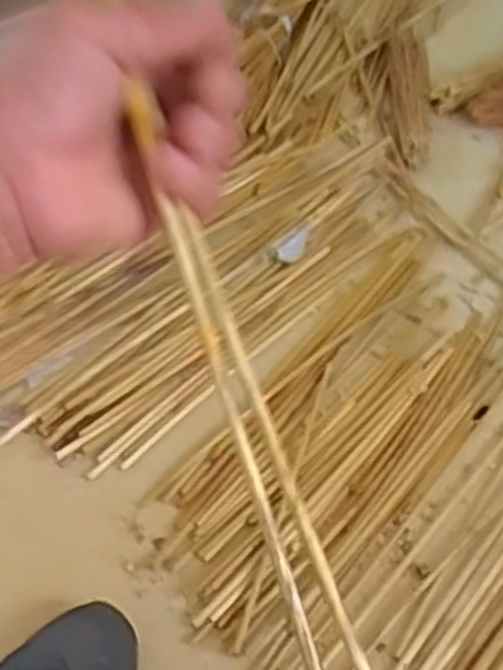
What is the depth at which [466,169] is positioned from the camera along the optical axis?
113.9 cm

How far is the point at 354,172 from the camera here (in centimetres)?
110.0

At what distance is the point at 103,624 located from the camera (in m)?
0.740

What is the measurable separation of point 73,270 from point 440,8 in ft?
2.278

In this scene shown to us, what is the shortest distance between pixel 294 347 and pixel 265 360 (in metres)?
0.038

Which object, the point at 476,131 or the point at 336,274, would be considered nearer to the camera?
the point at 336,274

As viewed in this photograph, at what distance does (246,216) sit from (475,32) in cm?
48.4

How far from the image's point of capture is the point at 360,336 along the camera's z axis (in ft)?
3.162

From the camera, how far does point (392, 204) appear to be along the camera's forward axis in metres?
1.081

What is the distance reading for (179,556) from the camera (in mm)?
821

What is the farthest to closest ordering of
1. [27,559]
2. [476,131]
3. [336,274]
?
[476,131], [336,274], [27,559]

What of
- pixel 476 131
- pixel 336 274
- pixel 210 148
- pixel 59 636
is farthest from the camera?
pixel 476 131

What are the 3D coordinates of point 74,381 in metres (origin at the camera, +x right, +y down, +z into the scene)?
(-0.187, 0.050, 0.932)

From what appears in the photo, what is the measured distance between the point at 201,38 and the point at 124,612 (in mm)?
573

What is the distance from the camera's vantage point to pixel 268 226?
3.484ft

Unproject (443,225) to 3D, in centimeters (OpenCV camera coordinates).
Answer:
(22.4, -12.7, 104.4)

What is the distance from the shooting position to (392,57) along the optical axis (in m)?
1.195

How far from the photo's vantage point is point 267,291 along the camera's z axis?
3.278 ft

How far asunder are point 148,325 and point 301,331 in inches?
6.64

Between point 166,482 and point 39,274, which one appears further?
point 39,274

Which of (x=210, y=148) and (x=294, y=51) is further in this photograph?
(x=294, y=51)

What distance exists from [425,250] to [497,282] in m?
0.090

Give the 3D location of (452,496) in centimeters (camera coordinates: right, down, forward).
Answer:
(19.5, 15.7, 84.1)
